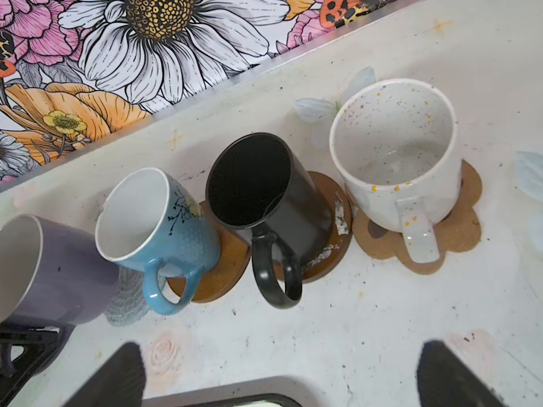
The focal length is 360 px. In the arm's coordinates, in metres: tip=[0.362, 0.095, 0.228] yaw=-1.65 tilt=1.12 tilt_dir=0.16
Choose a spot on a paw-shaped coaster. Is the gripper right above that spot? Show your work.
Paw-shaped coaster: at (464, 228)
Going straight down, the gripper lands at: (407, 395)
Error right in the image ≈ 0.068 m
Error up in the image ≈ 0.107 m
Image right, in the arm's axes = (cos(yaw), sin(yaw)) = (cos(-1.65), sin(-1.65)) = (-0.079, -0.997)
Image up, in the arm's axes = (-sin(yaw), cos(yaw)) = (0.997, -0.079)
Move = error right × image right + error up × image up = 0.068 × (-0.079, -0.997) + 0.107 × (0.997, -0.079) = (0.101, -0.076) m
New position = tip + move = (0.362, 0.095) + (0.101, -0.076) = (0.463, 0.019) m
Length of the move = √(0.101² + (-0.076)²) = 0.126 m
Lined up (within 0.02 m)? 0.126 ≥ 0.02, so no
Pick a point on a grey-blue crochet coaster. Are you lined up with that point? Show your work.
Grey-blue crochet coaster: at (122, 305)
Going straight down, the gripper lands at: (407, 395)
Error right in the image ≈ -0.300 m
Error up in the image ≈ 0.090 m
Image right, in the arm's axes = (cos(yaw), sin(yaw)) = (cos(-1.65), sin(-1.65)) = (-0.079, -0.997)
Image up, in the arm's axes = (-sin(yaw), cos(yaw)) = (0.997, -0.079)
Move = error right × image right + error up × image up = -0.300 × (-0.079, -0.997) + 0.090 × (0.997, -0.079) = (0.113, 0.292) m
New position = tip + move = (0.362, 0.095) + (0.113, 0.292) = (0.475, 0.387) m
Length of the move = √(0.113² + 0.292²) = 0.313 m
Lined up (within 0.02 m)? 0.313 ≥ 0.02, so no
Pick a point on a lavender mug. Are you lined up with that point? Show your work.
Lavender mug: at (45, 272)
Going straight down, the gripper lands at: (407, 395)
Error right in the image ≈ -0.254 m
Error up in the image ≈ 0.082 m
Image right, in the arm's axes = (cos(yaw), sin(yaw)) = (cos(-1.65), sin(-1.65)) = (-0.079, -0.997)
Image up, in the arm's axes = (-sin(yaw), cos(yaw)) = (0.997, -0.079)
Move = error right × image right + error up × image up = -0.254 × (-0.079, -0.997) + 0.082 × (0.997, -0.079) = (0.102, 0.247) m
New position = tip + move = (0.362, 0.095) + (0.102, 0.247) = (0.464, 0.342) m
Length of the move = √(0.102² + 0.247²) = 0.267 m
Lined up (within 0.02 m)? 0.267 ≥ 0.02, so no
